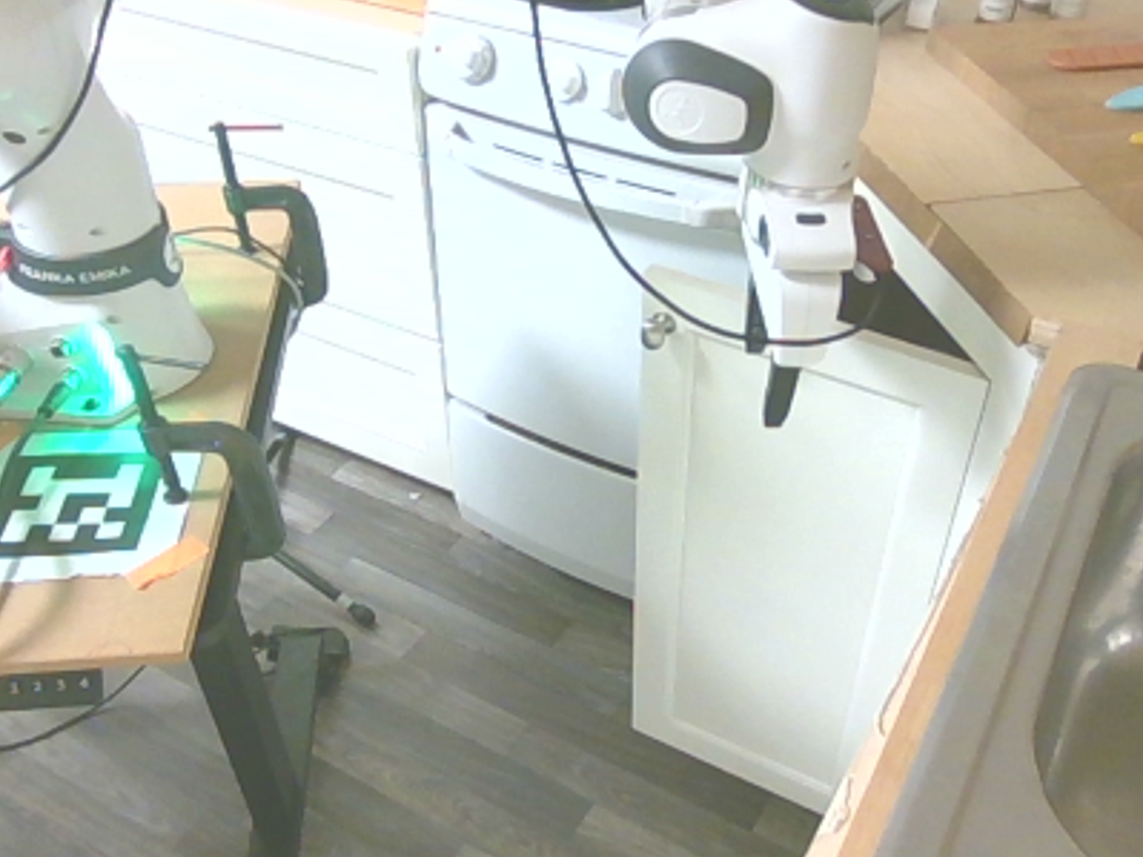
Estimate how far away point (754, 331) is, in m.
1.000
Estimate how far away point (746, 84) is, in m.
0.764
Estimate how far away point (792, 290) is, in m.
0.814
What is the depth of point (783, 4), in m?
0.752
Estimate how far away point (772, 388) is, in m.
0.921
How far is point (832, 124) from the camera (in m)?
0.786
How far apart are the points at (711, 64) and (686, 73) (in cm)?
1.8
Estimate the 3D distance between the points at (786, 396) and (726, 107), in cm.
26.0
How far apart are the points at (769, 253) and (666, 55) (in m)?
0.154
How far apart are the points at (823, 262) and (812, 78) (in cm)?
12.7
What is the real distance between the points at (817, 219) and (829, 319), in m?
0.073
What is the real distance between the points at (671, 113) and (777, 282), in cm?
14.1
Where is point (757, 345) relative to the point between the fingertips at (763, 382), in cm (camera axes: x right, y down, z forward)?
-0.3, -3.4, 2.4
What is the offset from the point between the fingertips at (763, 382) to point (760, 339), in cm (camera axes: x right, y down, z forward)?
-0.1, -3.9, 2.0
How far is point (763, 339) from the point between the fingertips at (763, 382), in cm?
4.4
